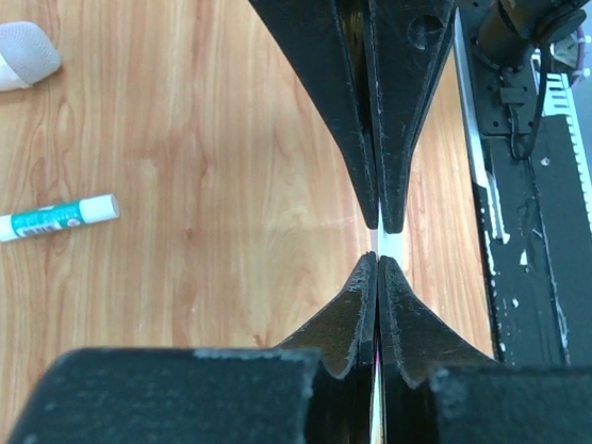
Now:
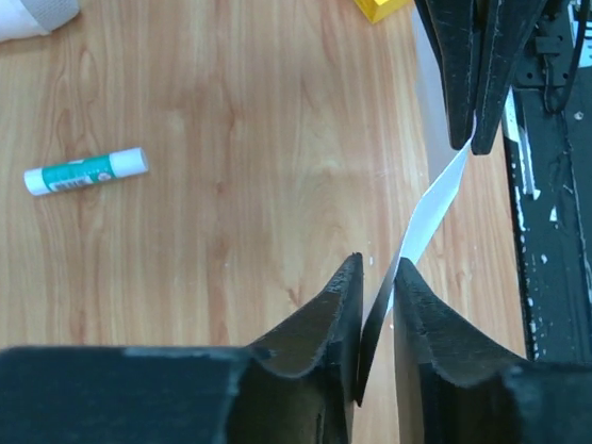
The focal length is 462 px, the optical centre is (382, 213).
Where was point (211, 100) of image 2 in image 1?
[184, 149]
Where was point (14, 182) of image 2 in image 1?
out of view
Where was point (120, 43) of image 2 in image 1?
[99, 95]
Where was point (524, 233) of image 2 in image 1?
[494, 277]
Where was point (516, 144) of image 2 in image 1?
[485, 189]
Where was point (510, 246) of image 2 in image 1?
[480, 291]
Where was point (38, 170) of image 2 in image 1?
[8, 217]
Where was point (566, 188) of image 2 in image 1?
[536, 233]
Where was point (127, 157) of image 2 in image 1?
[97, 203]
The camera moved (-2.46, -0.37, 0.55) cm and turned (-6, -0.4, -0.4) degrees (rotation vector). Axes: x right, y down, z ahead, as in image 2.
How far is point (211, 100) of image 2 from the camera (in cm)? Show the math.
Match in image 1: (184, 149)
Lens distortion: small
With the camera's turn undone = (184, 149) rotated by (6, 0.4, 0.4) degrees = (184, 98)
Shift in x = 184 − 211 = -27 px
Pixels from centre = 184 − 382 = -198 px
Depth = (focal length × move right − pixels from centre × move ahead) ÷ shift = (462 × (-2.46) − (-198) × 0.55) ÷ (-27) = (-1136.52 − (-108.9)) ÷ (-27) = -1027.62 ÷ (-27) = 38.1 cm
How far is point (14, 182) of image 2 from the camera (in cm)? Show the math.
Match in image 1: out of view, so can't triangulate
Depth ≈ 34.9 cm
